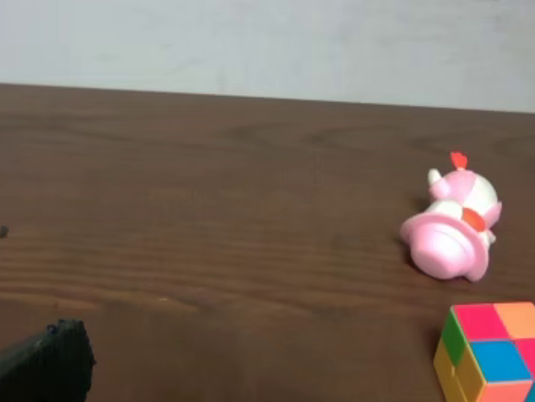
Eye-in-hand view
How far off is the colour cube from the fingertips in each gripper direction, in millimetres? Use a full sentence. The TCP reaches the colour cube after a tool-frame translation of 91 mm right, 118 mm down and 109 mm forward.
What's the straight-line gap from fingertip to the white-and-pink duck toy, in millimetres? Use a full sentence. Distance from the claw tips to the white-and-pink duck toy is estimated at 262 mm.
